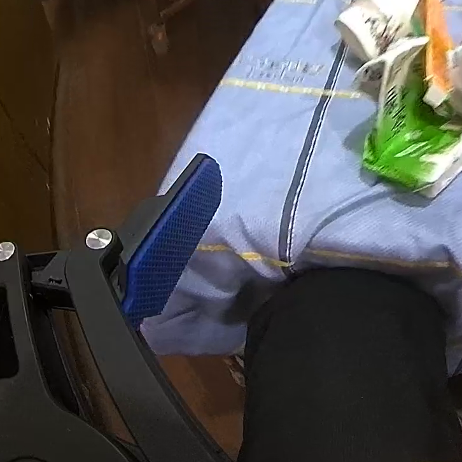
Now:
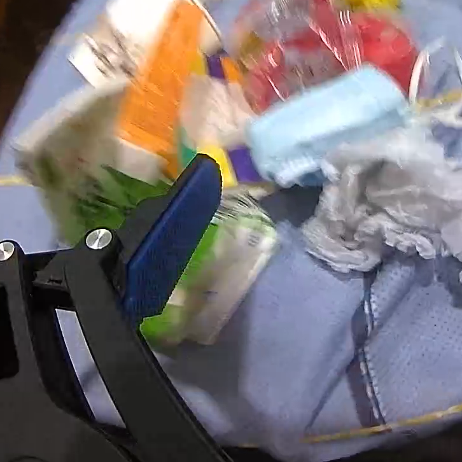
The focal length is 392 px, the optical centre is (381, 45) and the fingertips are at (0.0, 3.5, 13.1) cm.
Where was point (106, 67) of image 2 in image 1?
[373, 29]
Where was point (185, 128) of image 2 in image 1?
[450, 85]
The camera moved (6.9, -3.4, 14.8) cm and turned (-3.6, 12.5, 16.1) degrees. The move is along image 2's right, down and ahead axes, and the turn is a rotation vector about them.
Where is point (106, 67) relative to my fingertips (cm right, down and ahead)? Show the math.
Match in image 1: (373, 29)
Lens distortion: too large to triangulate
Depth by eye ≈ 18.8 cm
Right of the camera ≈ -16.1 cm
Down from the camera ≈ 1.3 cm
From the fingertips = (right, down, depth) - fingertips = (-16.1, 1.3, 18.8) - (0.0, 3.5, 13.1) = (-16.1, -2.2, 5.7) cm
Between the fingers? no
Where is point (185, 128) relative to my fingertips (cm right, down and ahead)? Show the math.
Match in image 1: (450, 85)
Lens distortion: too large to triangulate
Depth by eye ≈ 14.0 cm
Right of the camera ≈ -7.8 cm
Down from the camera ≈ 3.3 cm
From the fingertips = (right, down, depth) - fingertips = (-7.8, 3.3, 14.0) - (0.0, 3.5, 13.1) = (-7.8, -0.2, 0.9) cm
Between the fingers? no
